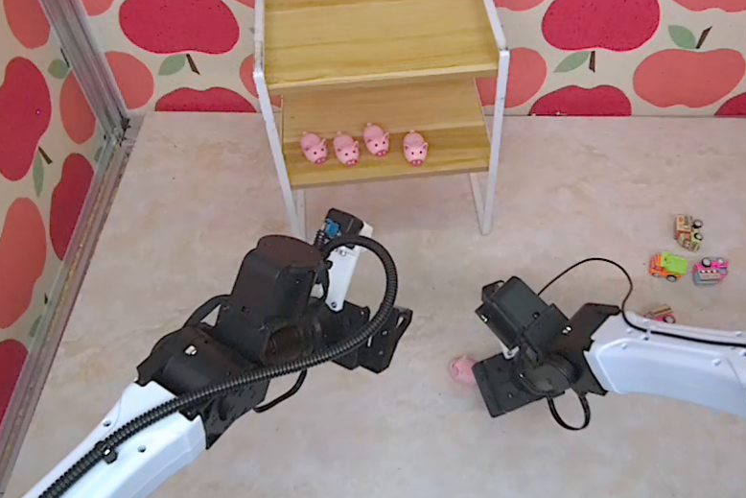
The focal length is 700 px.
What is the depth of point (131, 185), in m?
1.146
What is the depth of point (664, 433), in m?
0.897
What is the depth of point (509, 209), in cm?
111.2
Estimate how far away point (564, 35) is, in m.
1.152
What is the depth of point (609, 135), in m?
1.226
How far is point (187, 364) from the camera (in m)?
0.542
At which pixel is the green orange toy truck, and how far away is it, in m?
(669, 268), 1.014 m
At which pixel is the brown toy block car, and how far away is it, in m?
(688, 231), 1.056 m
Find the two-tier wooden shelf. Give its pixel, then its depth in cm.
(392, 77), 81.7 cm
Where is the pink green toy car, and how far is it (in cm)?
(708, 273), 100.8 cm
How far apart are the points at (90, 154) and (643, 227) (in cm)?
93.4
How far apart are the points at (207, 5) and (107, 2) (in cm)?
15.3
